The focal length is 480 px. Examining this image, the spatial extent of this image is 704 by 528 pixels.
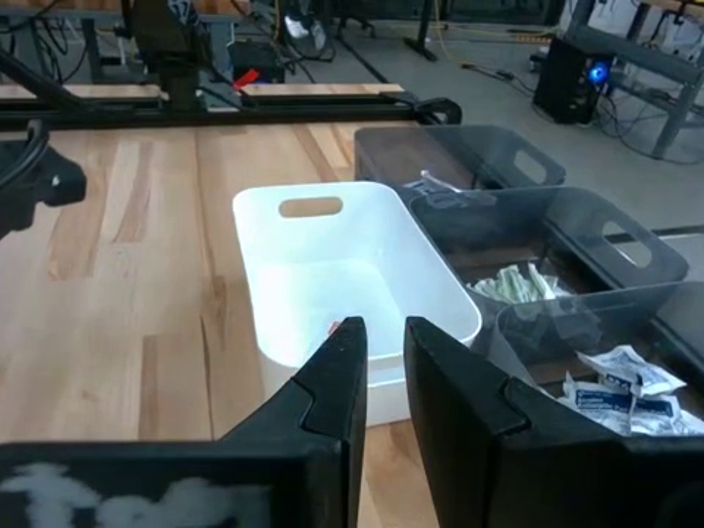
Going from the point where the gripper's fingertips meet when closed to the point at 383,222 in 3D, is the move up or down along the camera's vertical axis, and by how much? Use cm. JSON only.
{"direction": "up", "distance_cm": 5.5}

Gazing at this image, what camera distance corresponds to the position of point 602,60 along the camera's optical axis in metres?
3.146

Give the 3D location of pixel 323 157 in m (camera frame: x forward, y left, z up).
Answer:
(0.645, 0.039, 0.144)

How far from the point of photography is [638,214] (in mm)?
2421

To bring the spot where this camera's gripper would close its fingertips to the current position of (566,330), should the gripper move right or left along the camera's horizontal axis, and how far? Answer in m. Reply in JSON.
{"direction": "right", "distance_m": 0.142}

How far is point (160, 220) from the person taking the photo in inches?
19.27

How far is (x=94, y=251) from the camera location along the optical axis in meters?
0.440

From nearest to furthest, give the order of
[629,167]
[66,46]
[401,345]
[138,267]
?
[401,345] → [138,267] → [66,46] → [629,167]

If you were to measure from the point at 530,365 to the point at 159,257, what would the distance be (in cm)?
33.3

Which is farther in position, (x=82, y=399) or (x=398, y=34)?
(x=398, y=34)

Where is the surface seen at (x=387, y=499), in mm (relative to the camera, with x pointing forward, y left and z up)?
(282, -21, -139)

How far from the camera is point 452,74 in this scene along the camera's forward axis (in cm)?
407.0

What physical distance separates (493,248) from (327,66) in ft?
12.178

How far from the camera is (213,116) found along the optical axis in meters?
0.687

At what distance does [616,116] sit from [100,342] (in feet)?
12.725

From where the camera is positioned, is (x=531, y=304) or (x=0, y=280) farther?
(x=0, y=280)

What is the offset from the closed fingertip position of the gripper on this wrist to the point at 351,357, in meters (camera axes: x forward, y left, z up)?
(-0.026, 0.010, 0.001)

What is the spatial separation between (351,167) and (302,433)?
1.930ft

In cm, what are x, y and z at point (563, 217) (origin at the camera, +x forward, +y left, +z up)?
(47.5, -21.1, 4.6)

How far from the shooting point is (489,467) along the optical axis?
0.199ft

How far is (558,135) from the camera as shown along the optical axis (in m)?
3.180

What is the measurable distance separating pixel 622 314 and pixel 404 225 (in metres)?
0.175

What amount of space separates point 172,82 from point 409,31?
4762 millimetres

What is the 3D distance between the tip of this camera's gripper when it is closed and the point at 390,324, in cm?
28.8

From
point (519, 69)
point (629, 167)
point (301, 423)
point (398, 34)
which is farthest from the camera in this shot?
point (398, 34)

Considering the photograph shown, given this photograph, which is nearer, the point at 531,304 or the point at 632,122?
the point at 531,304

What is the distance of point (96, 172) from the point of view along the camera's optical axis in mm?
553
